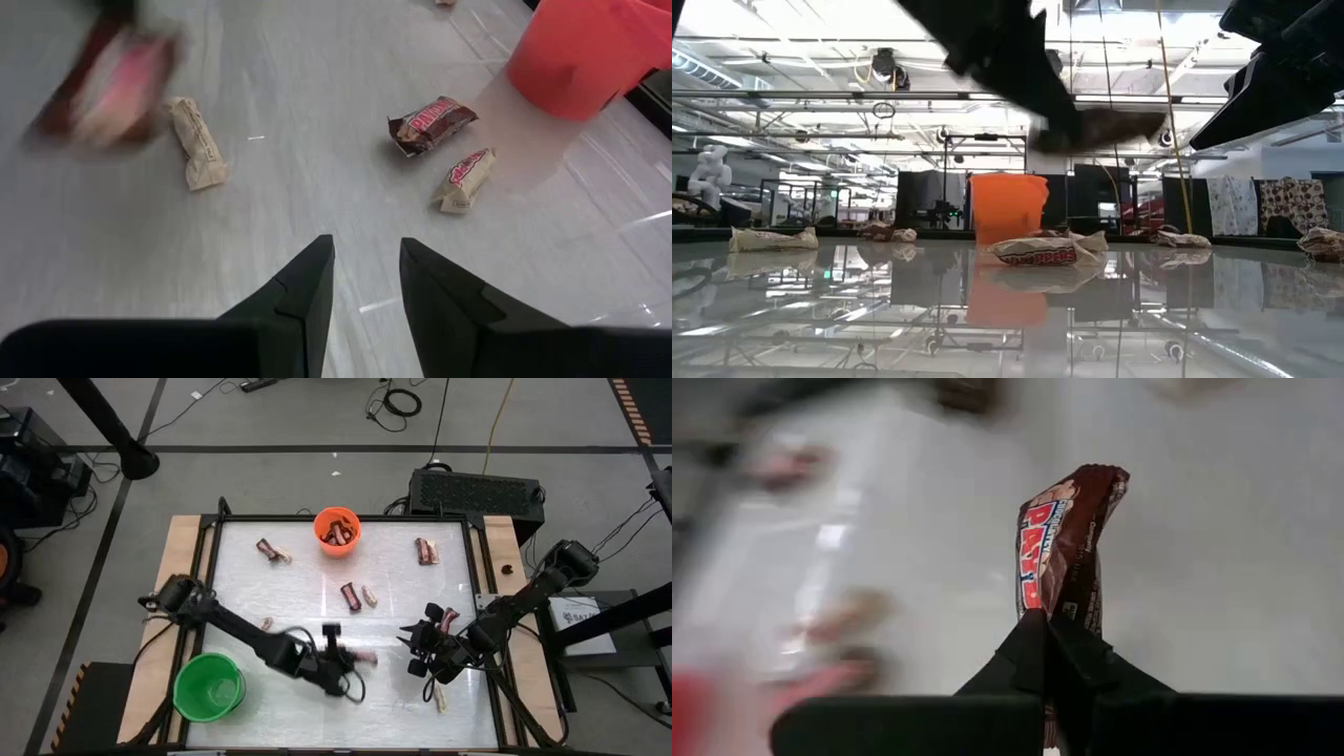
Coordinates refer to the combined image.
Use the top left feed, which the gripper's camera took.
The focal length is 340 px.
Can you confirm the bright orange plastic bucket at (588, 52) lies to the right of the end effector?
yes
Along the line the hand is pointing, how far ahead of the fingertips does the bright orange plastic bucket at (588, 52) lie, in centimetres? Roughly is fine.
The bright orange plastic bucket at (588, 52) is 22 centimetres ahead.
